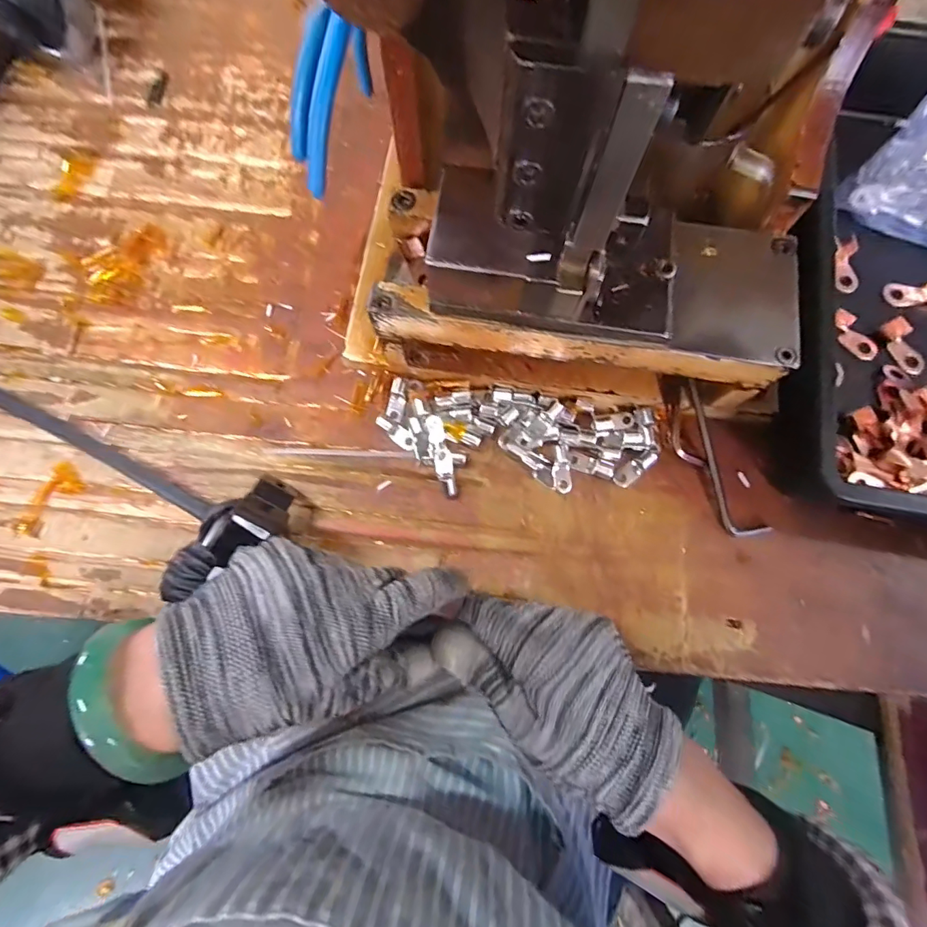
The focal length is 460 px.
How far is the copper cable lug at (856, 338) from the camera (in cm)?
33.8
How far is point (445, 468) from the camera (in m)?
0.310
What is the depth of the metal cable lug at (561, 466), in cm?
31.9
